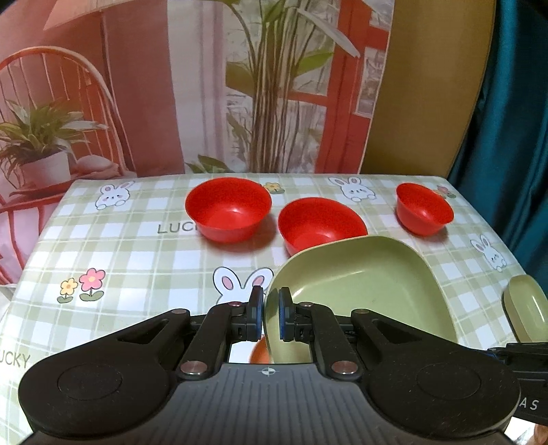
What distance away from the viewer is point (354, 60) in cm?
35.7

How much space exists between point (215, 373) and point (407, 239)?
383 millimetres

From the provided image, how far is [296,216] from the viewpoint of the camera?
0.34 m

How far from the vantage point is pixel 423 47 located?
0.32 meters

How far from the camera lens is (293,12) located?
0.942ft

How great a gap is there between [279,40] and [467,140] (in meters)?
0.52

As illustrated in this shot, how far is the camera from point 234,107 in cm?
41.0

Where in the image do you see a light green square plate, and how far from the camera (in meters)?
(362, 291), 0.183 meters

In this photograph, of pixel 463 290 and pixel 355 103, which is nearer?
pixel 463 290

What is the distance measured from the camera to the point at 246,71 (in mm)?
360

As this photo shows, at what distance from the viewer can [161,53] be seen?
0.991ft

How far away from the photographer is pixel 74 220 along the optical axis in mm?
341

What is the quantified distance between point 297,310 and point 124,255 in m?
0.28

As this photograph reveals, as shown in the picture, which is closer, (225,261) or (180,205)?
(225,261)

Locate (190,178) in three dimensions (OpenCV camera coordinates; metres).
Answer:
(-0.142, -0.092, 0.452)

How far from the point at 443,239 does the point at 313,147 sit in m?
0.31

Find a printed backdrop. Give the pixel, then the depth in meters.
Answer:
(205,85), 0.368 meters

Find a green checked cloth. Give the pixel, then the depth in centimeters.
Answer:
[136, 259], 30.1 centimeters

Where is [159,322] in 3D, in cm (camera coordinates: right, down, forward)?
(-3.8, 3.3, 8.0)

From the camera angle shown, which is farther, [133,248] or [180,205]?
[180,205]

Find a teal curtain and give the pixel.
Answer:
[514,119]
